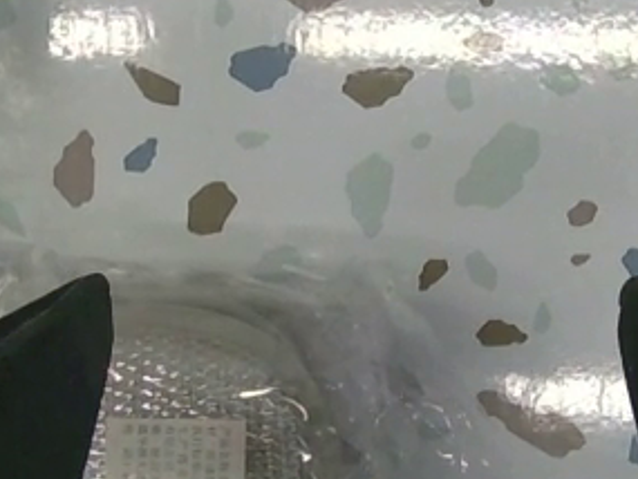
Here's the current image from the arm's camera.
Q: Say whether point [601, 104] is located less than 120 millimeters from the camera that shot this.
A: No.
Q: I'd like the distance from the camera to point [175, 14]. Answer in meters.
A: 0.244 meters.
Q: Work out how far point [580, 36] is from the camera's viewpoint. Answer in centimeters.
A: 23.3 centimeters.
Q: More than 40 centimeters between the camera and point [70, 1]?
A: No.
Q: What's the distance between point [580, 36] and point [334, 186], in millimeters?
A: 79 millimeters.
